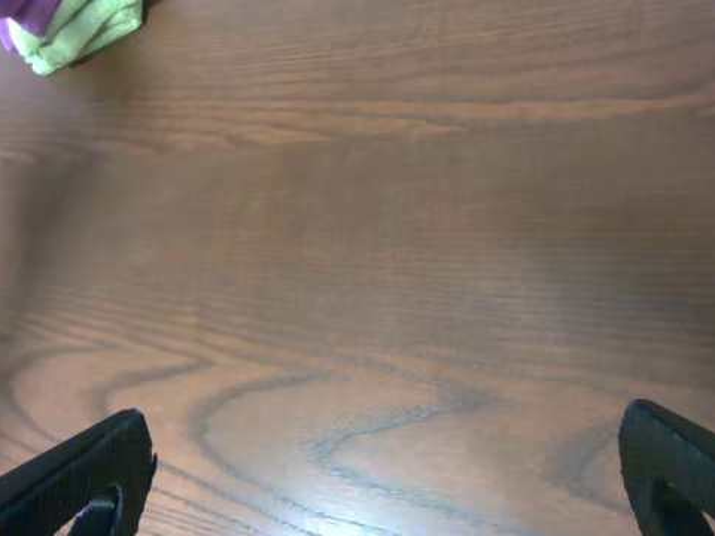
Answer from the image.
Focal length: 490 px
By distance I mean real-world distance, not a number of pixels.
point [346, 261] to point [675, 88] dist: 23.4 centimeters.
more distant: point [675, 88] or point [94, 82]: Point [94, 82].
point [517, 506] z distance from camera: 24.6 centimeters.
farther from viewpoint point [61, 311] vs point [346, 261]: Point [61, 311].
